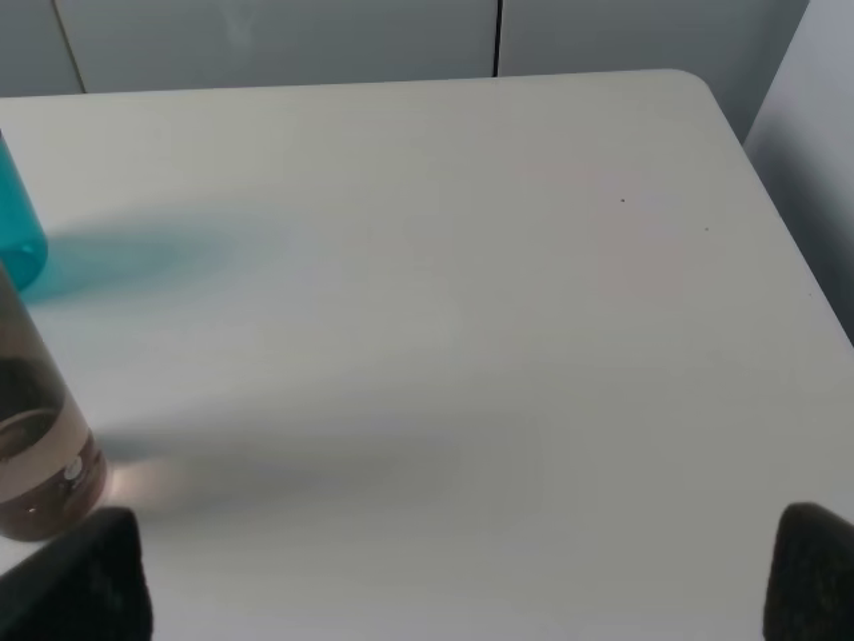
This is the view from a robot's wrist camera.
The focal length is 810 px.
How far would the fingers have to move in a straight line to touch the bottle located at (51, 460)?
291 mm
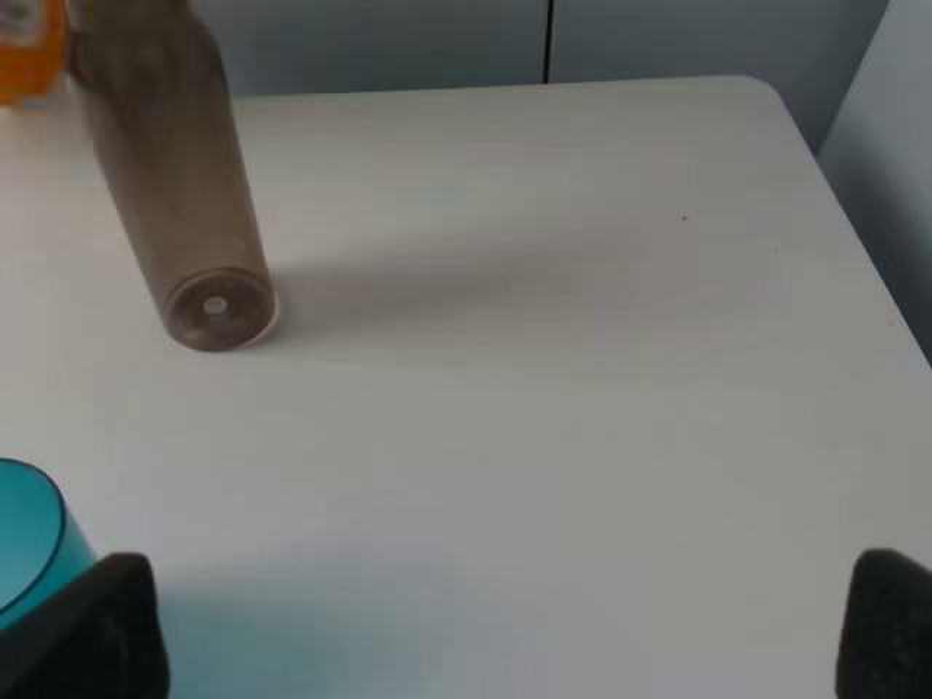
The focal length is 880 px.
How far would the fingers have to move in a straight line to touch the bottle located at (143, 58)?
297 mm
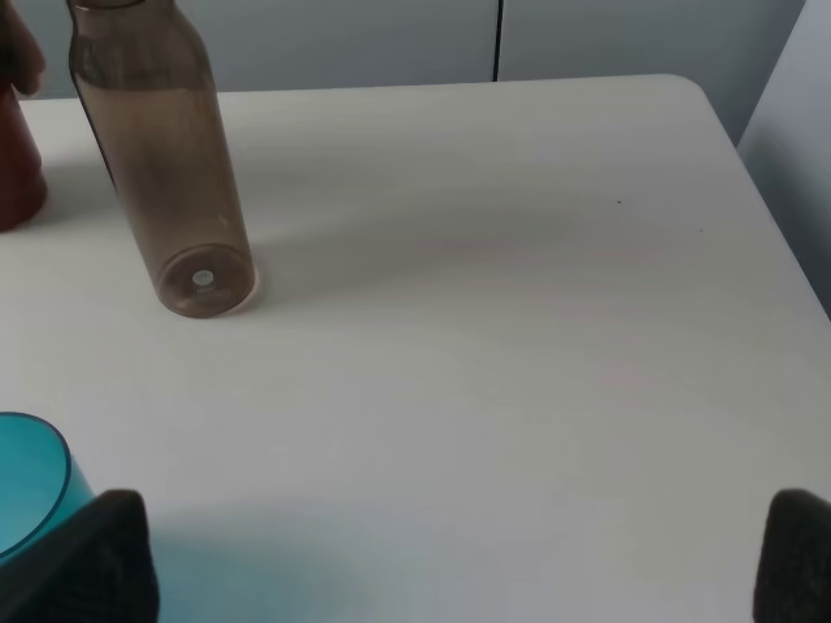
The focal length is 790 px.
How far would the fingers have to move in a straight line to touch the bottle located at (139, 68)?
286 mm
